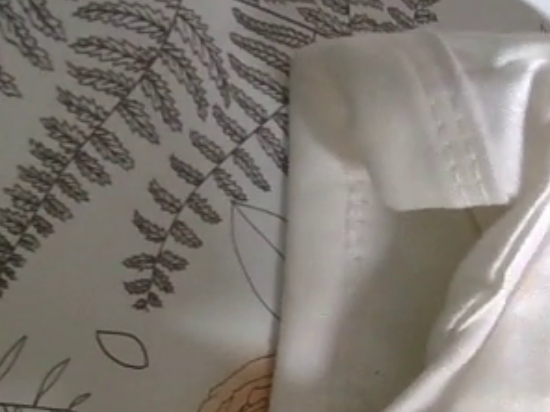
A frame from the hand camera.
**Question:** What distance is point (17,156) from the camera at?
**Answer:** about 94 millimetres

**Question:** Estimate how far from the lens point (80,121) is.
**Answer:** about 99 millimetres

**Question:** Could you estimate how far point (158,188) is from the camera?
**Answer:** about 106 millimetres

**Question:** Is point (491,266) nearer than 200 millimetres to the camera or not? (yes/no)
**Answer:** yes

